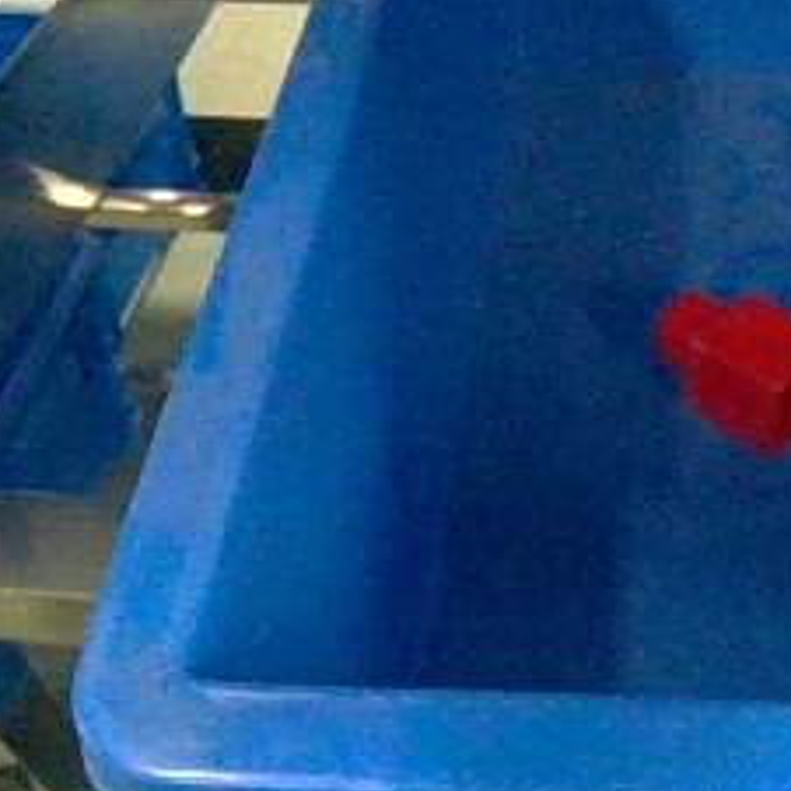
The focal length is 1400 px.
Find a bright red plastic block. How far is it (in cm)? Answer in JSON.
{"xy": [761, 369], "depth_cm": 44.8}
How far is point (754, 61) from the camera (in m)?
0.623
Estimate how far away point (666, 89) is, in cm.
61.5
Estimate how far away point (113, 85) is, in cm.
65.4
